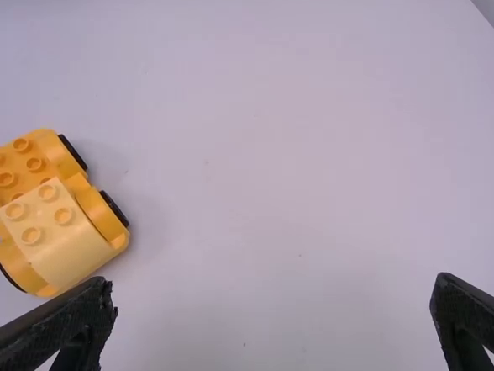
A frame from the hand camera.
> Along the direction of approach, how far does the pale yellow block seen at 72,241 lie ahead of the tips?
Approx. 2.5 in.
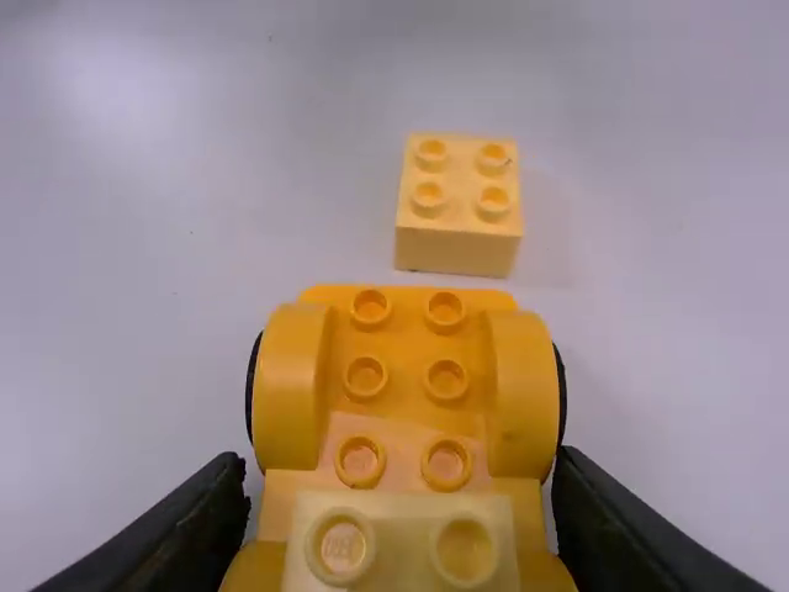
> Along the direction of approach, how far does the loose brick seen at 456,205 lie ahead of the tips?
Approx. 2.1 in.
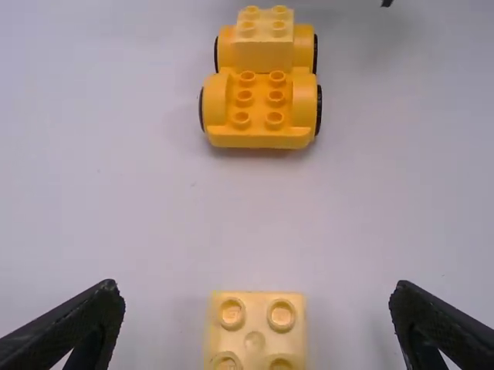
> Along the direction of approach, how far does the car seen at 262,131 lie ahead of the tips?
Approx. 2.8 in.
